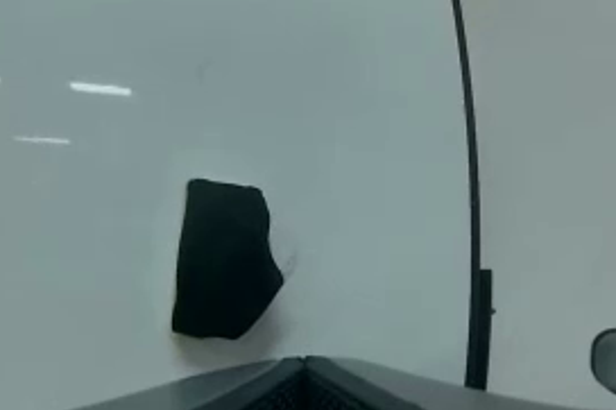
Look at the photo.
narrower than 2 in, the eraser? Format: JSON
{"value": false}
How long is the eraser, measured along its longest visible side, in inches? Roughly is fine. Format: JSON
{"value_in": 4}
From the camera, how far is the eraser, in inches? Roughly is fine. Format: JSON
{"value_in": 9}
